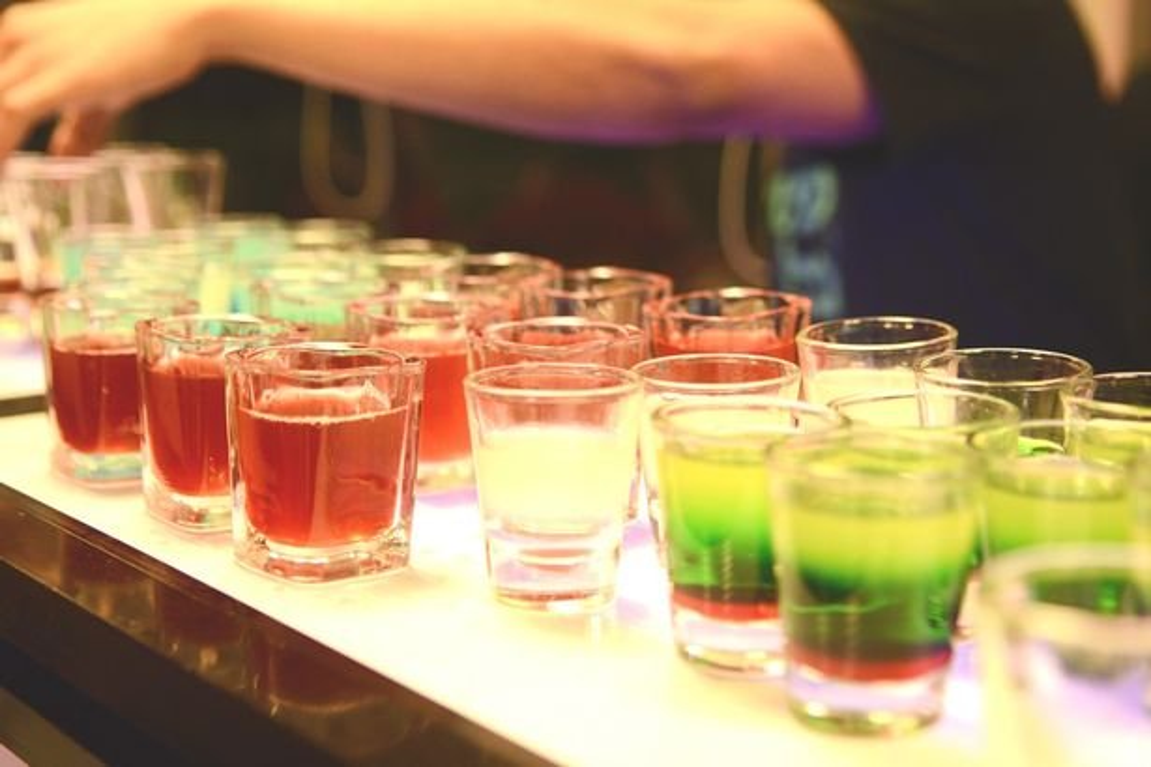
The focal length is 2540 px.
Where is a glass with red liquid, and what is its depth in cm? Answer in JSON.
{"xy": [322, 459], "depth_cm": 65.6}
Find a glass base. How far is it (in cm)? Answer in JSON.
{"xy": [324, 558], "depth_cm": 66.3}
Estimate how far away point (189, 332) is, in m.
0.740
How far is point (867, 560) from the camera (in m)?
0.550
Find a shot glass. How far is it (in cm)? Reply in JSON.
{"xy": [869, 575], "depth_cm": 55.1}
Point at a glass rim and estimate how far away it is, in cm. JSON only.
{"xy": [873, 436], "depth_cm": 57.7}
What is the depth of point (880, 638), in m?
0.553
